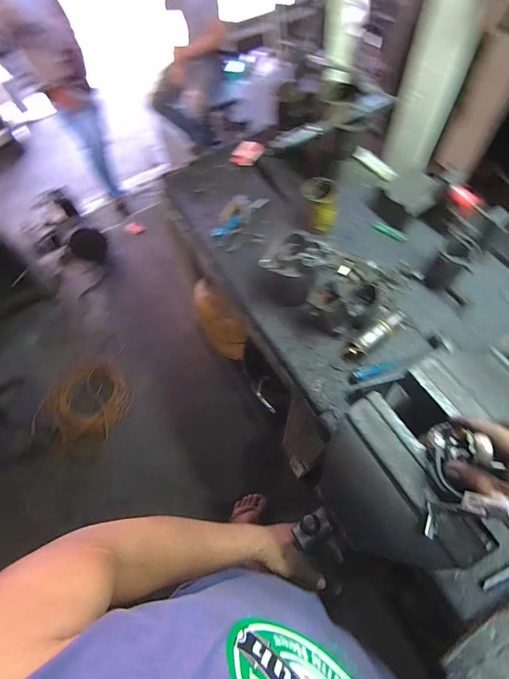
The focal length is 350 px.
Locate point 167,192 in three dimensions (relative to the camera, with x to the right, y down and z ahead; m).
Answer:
(-0.271, -0.457, 1.095)

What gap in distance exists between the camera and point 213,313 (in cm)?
123.3

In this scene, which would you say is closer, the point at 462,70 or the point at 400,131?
the point at 462,70

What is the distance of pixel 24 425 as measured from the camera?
164.8 cm

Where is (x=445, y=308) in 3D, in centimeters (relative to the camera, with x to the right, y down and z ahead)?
(44.9, -7.4, 82.6)

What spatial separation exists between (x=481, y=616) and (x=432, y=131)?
111.5 centimetres

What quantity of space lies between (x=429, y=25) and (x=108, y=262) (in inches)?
68.75

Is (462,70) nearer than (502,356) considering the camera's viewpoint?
No

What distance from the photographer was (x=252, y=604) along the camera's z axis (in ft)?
1.103

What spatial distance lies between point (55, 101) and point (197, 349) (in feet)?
5.483

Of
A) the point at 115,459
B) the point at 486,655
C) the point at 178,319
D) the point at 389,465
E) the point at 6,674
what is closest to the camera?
the point at 6,674

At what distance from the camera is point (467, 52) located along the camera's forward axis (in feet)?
2.652

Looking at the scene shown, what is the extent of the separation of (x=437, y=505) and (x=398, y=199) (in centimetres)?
72.2

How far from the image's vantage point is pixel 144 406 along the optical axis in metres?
1.571

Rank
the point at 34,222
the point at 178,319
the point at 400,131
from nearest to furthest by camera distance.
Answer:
the point at 400,131 < the point at 178,319 < the point at 34,222

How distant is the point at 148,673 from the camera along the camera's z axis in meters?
0.217

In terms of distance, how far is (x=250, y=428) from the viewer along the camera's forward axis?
58.66 inches

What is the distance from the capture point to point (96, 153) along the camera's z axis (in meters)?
2.218

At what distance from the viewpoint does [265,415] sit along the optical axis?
4.881ft

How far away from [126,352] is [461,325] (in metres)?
1.378

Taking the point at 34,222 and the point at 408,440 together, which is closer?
the point at 408,440

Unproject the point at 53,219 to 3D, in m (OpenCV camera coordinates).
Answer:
(-1.184, -0.708, 2.076)

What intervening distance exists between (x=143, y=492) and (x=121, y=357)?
0.602 m
